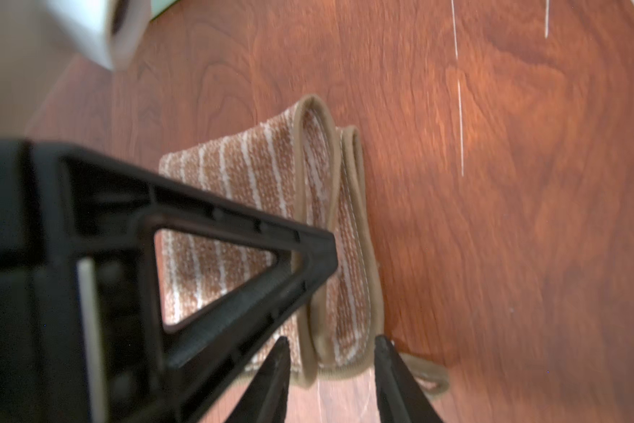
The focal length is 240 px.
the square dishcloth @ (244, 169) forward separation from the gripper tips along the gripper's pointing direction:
9 centimetres
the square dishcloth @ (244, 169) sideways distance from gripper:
Left: 6 centimetres
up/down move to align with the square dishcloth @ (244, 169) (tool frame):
Up: 4 centimetres
